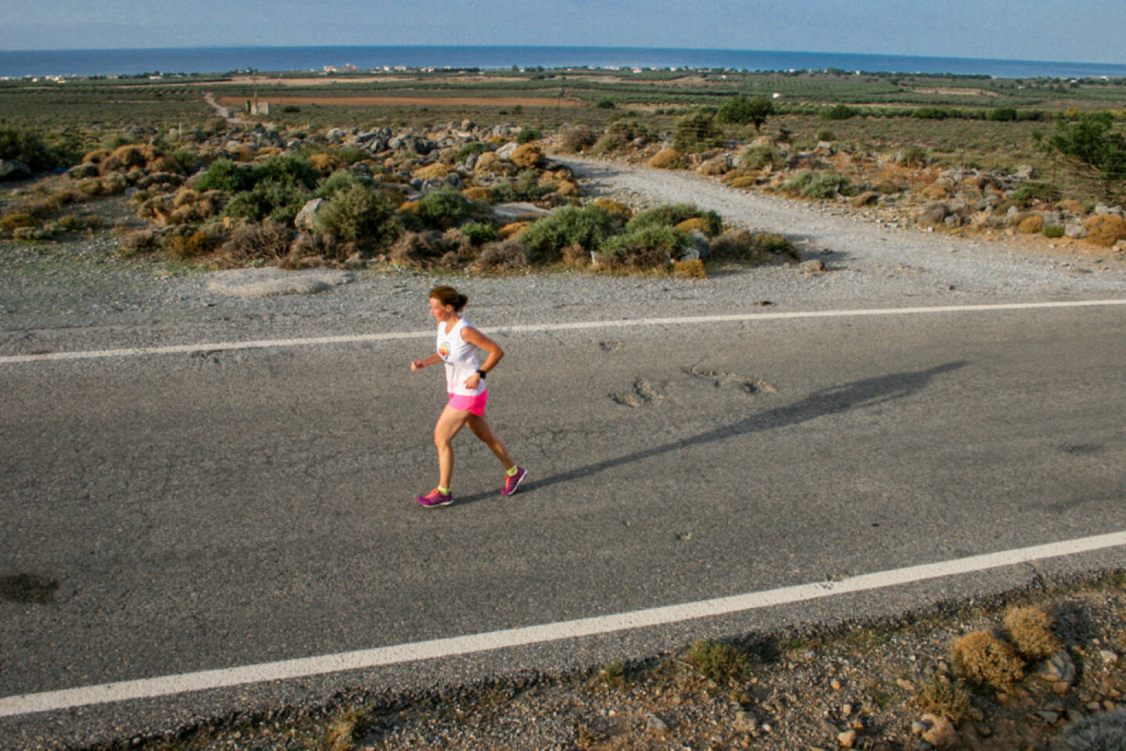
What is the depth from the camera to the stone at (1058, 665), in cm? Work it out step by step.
Opposite edges: (1035, 673), (1076, 673)
Actual span parallel to the image plane: about 19.6 cm
Span in the image = 1076 - 1035 = 41 px
Focal length: about 780 px
Depth = focal length * actual span / span in the image = 780 * 19.6 / 41 = 372.9 cm
